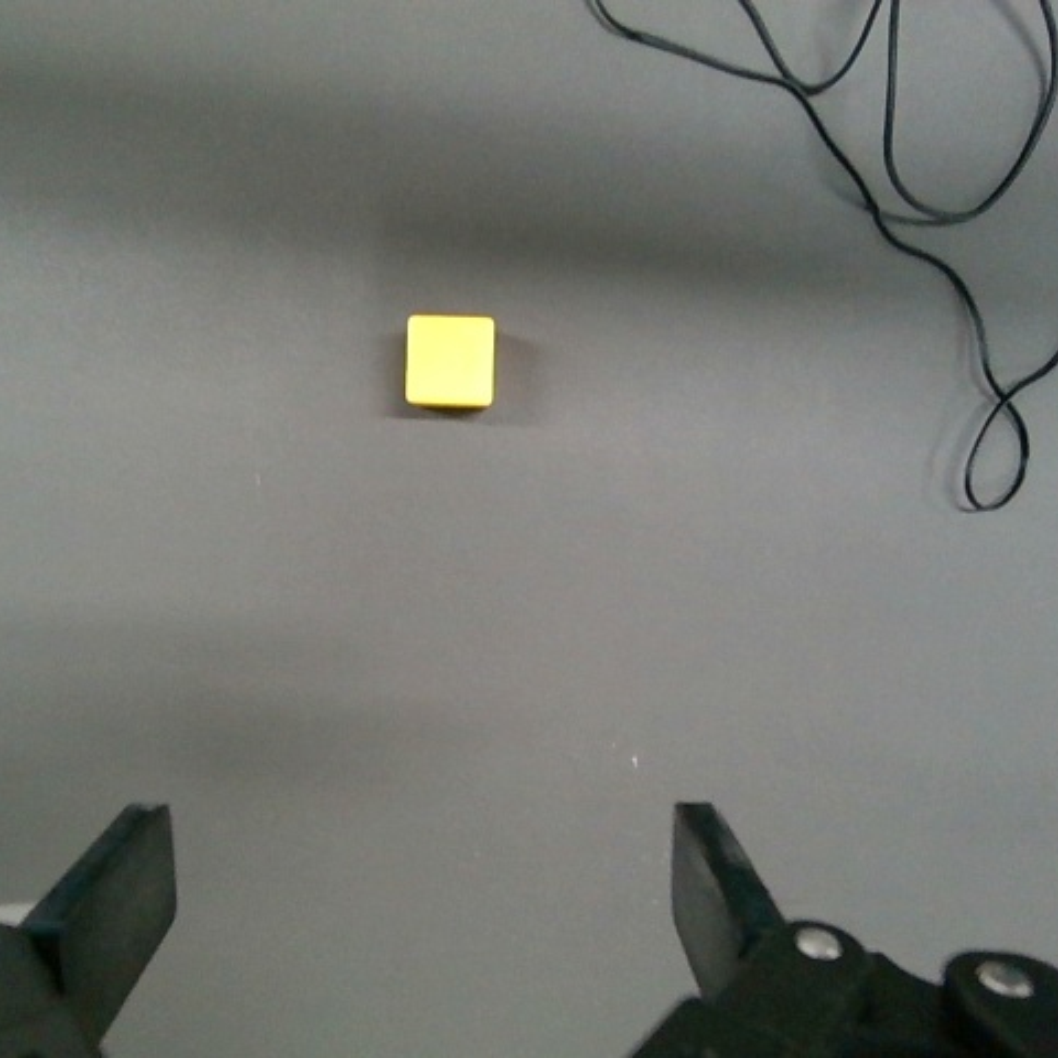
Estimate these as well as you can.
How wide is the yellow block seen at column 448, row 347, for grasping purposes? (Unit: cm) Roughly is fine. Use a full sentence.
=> Measured across, the yellow block seen at column 448, row 347 comes to 5 centimeters.
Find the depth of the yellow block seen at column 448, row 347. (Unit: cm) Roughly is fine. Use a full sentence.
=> From where the picture was taken, the yellow block seen at column 448, row 347 is about 50 centimeters away.
